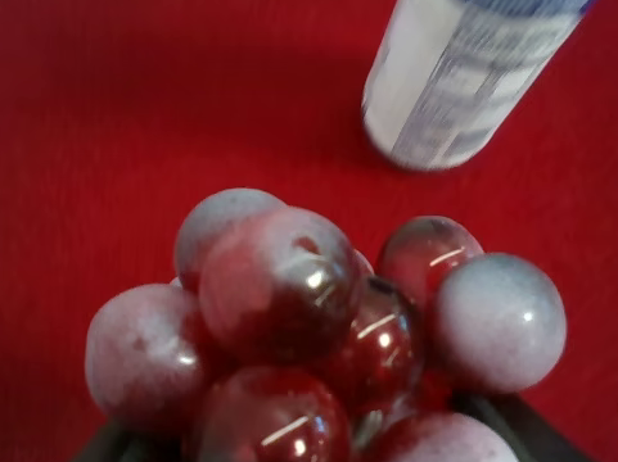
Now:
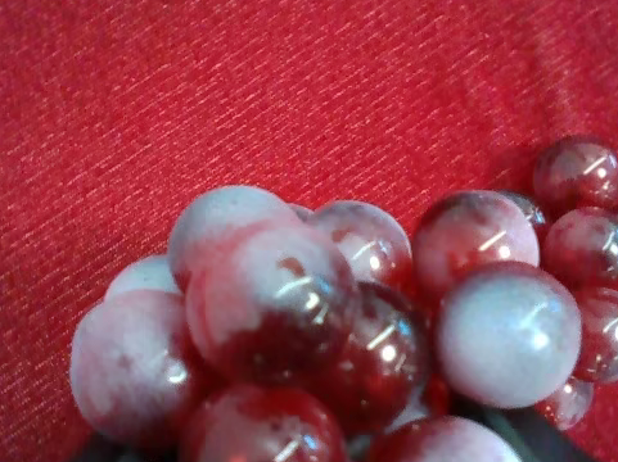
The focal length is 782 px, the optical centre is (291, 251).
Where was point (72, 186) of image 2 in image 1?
hidden
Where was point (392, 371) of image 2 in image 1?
moved
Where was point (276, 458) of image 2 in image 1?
moved
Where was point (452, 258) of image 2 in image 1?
moved
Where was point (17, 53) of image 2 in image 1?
hidden
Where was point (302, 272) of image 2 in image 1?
moved
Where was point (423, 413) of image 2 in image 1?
on the gripper
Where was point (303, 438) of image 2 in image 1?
moved
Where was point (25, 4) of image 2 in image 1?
hidden
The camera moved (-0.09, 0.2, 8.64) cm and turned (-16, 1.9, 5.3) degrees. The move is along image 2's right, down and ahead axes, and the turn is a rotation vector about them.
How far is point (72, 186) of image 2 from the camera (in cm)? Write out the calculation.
Match in image 1: hidden, so can't triangulate
Estimated depth ≈ 16.7 cm
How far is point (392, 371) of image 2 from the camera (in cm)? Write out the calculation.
Match in image 1: it moved, so can't triangulate
Estimated depth ≈ 9.0 cm
